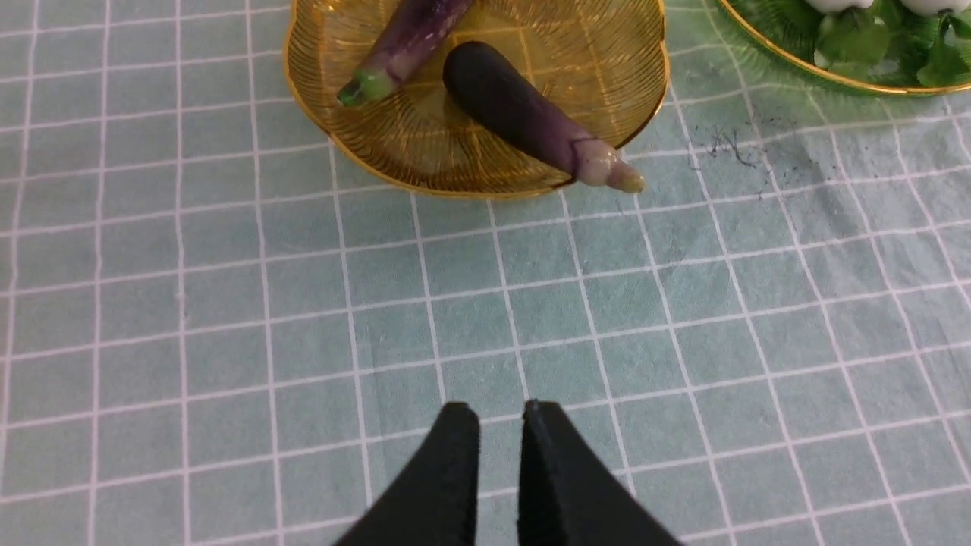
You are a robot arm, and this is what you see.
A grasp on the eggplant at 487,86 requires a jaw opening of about 3.4 cm.
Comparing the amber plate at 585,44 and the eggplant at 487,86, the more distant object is the amber plate.
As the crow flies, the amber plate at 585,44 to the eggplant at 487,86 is 11.4 cm.
